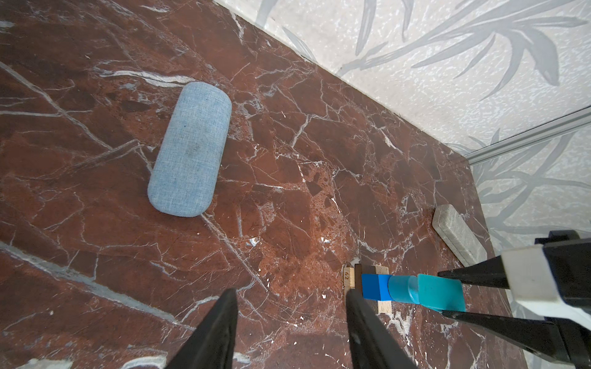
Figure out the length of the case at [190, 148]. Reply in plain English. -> The true length of the case at [190, 148], not its pixel size, is 15.6 cm.
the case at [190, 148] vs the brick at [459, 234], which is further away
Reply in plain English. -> Of the case at [190, 148] and the brick at [459, 234], the more distant from the viewpoint is the brick.
